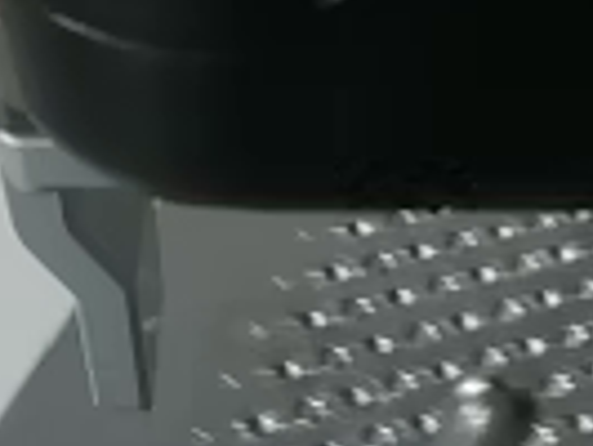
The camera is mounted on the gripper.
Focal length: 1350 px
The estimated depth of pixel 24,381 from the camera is 14.0 in.
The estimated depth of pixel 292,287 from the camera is 15.4 in.
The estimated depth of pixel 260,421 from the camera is 14.1 in.
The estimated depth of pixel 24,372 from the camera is 14.2 in.
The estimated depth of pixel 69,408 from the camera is 13.8 in.
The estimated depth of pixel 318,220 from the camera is 16.1 in.
